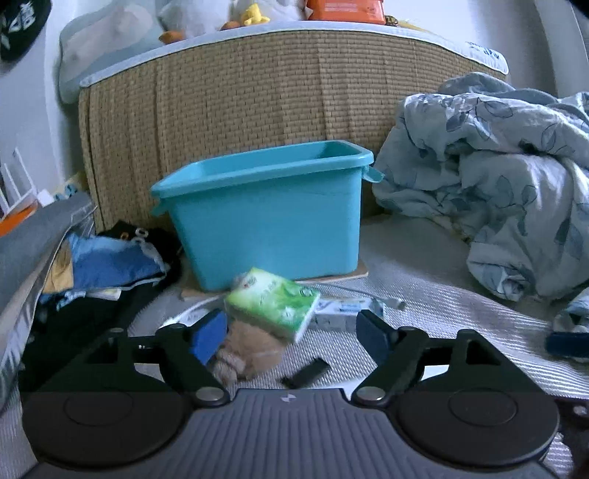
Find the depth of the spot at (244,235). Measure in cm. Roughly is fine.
32 cm
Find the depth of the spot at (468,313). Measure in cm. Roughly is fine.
24 cm
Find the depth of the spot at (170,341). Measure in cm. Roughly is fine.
9 cm
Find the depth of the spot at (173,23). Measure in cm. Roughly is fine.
45 cm
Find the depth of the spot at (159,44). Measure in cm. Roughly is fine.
44 cm
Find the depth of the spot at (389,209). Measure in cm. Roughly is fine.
47 cm
